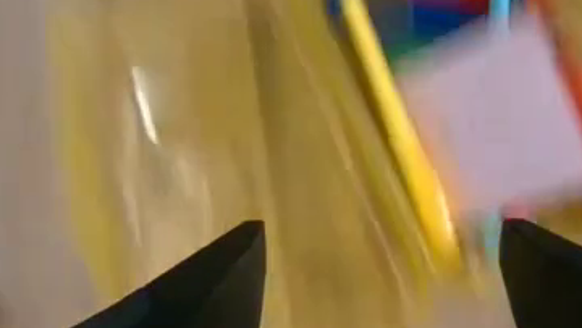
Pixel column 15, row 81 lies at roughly 0.329 m from the camera.
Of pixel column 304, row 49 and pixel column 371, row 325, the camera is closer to pixel column 371, row 325.
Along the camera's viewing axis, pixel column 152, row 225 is 0.277 m out.
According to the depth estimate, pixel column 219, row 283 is 0.077 m from the camera.
